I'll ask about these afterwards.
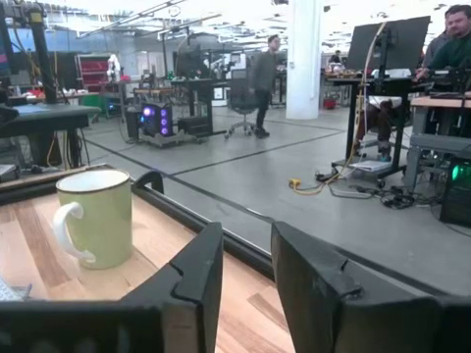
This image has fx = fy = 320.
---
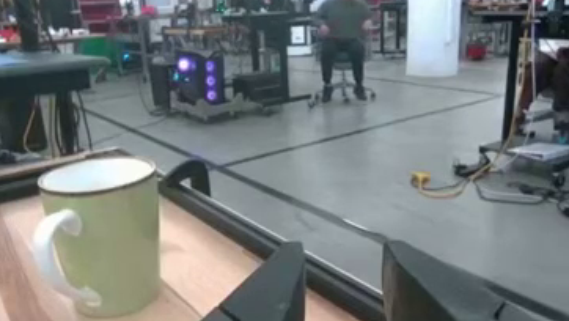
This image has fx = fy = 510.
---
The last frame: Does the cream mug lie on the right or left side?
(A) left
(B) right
A
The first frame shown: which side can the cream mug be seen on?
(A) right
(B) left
B
